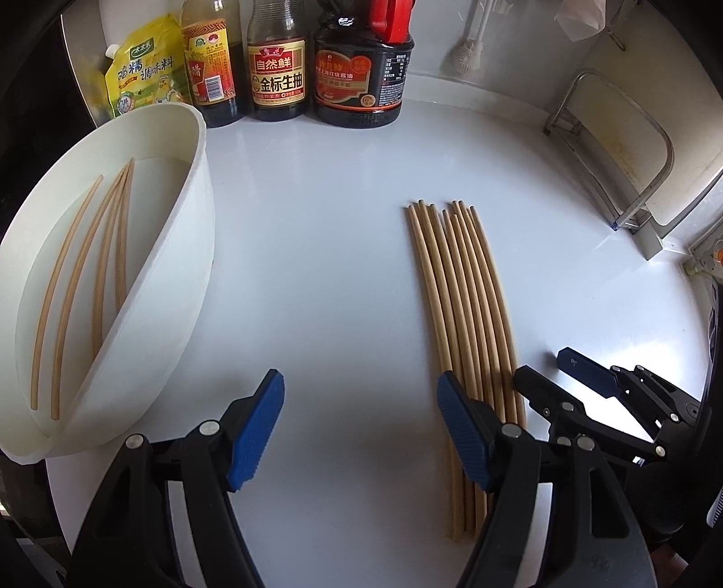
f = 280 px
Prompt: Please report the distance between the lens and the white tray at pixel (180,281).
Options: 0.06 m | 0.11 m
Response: 0.11 m

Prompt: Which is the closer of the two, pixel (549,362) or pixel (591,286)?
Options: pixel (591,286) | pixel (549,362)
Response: pixel (549,362)

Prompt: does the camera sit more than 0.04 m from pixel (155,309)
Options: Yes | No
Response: Yes

